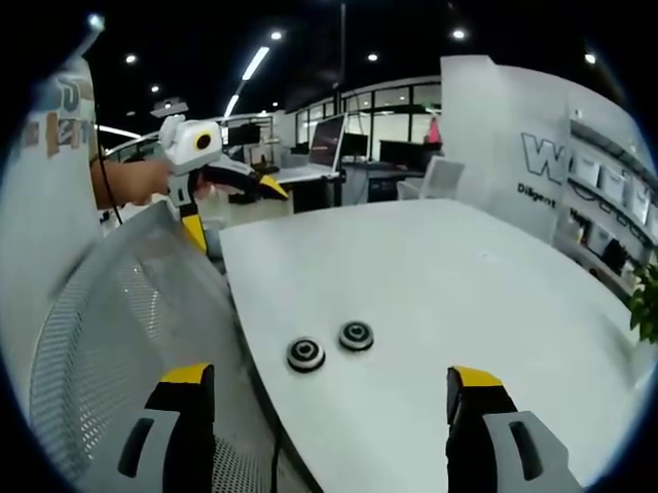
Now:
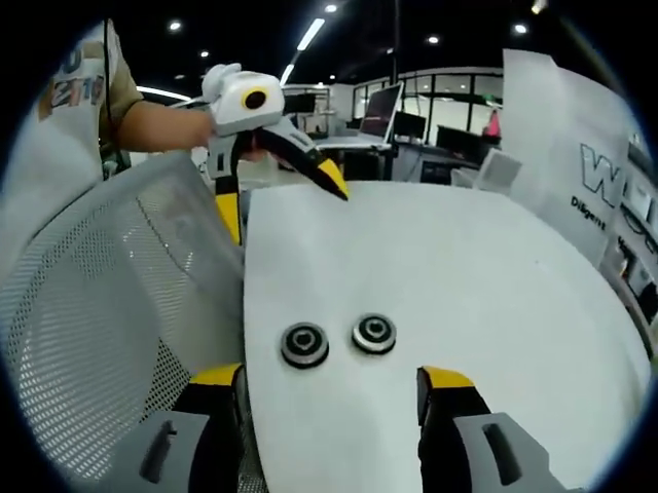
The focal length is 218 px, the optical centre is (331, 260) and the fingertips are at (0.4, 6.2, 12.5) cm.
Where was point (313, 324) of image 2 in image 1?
[309, 336]
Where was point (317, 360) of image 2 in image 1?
[318, 363]
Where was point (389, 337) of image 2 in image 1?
[367, 336]
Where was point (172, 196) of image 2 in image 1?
[158, 241]
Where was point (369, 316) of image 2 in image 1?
[350, 323]
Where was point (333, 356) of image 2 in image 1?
[329, 359]
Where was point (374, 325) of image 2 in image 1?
[355, 329]
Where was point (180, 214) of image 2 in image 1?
[167, 256]
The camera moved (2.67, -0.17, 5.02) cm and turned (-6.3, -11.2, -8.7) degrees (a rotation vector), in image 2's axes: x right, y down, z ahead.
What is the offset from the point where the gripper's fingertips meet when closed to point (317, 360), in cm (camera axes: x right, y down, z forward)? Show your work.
In image 1: (318, 363)
Lens distortion: small
With the camera's turn undone = (318, 363) rotated by (6.3, 11.2, 8.7) degrees = (347, 335)
Disparity in x = 347 - 317 = 30 px
Pixels from centre = 347 - 331 = 16 px
Depth = (focal length * move right - pixels from centre * move ahead) / disparity = (218 * 2.67 - 16 * 5.02) / 30 = (582.06 - 80.32) / 30 = 501.74 / 30 = 16.7 cm
Right of the camera ≈ -1.2 cm
Down from the camera ≈ 8.2 cm
From the fingertips = (right, down, depth) - fingertips = (-1.2, 8.2, 16.7) - (0.4, 6.2, 12.5) = (-1.6, 2.0, 4.2) cm
Would closing now pinch that exact spot? no
